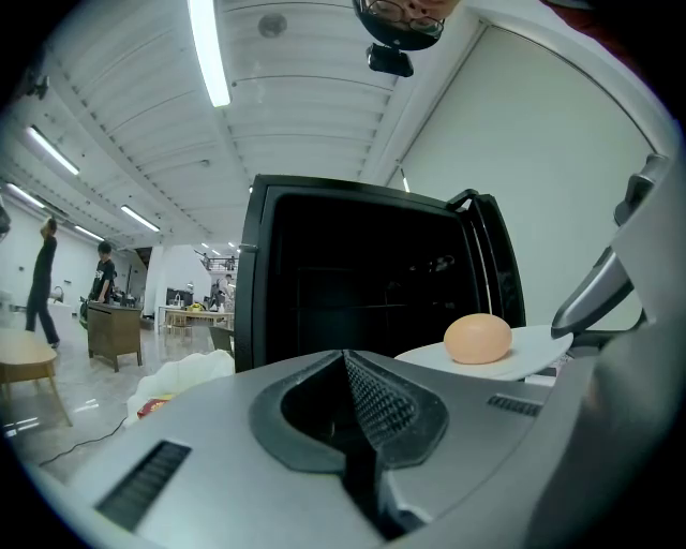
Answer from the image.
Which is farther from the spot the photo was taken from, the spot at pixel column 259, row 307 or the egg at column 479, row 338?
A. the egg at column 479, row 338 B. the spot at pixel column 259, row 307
B.
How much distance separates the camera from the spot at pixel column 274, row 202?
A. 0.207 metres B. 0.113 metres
A.
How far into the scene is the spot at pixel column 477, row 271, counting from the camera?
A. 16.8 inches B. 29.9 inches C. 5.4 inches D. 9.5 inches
D.
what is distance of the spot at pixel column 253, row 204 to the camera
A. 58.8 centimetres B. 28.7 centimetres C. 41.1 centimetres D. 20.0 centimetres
D.
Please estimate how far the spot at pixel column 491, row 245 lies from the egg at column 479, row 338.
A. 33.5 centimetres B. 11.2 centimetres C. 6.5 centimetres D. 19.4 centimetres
D.
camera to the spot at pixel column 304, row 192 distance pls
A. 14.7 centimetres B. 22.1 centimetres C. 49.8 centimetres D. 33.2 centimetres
B.
